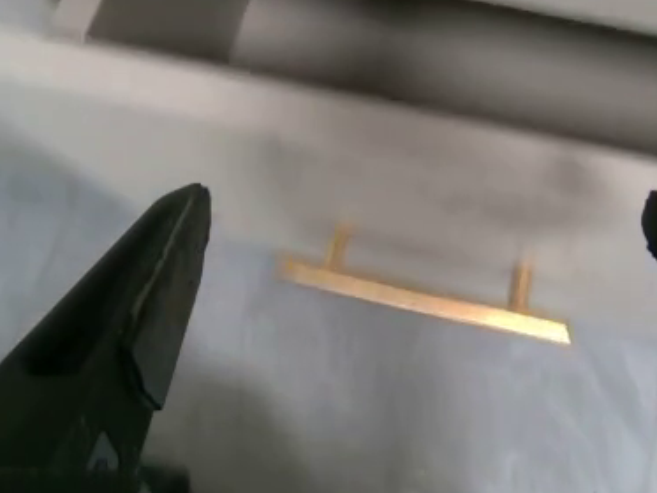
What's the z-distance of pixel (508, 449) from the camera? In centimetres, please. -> Maybe 63.3 centimetres.
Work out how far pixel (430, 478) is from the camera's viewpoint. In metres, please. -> 0.652 metres.
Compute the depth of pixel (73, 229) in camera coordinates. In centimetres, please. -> It's 76.7 centimetres away.
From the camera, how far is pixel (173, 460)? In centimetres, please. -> Roughly 70.9 centimetres.
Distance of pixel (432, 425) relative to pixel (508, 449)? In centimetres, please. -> Roughly 8.7 centimetres in a straight line.
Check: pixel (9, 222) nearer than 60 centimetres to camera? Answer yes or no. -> no
